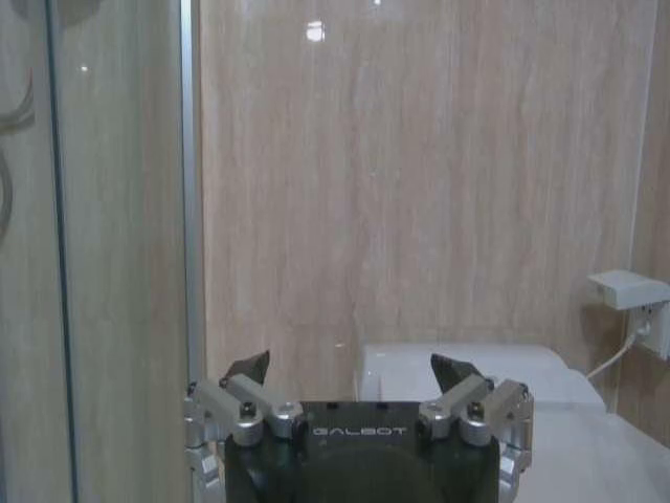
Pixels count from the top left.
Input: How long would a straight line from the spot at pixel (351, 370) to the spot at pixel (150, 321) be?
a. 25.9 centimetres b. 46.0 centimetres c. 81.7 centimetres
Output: b
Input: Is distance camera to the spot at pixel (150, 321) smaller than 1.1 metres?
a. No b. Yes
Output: b
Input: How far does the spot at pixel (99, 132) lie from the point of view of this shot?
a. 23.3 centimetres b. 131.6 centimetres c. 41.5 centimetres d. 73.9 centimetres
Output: d
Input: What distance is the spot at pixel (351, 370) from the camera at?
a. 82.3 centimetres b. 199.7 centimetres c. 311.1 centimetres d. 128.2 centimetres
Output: a
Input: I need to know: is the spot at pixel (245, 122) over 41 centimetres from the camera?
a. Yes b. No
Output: a
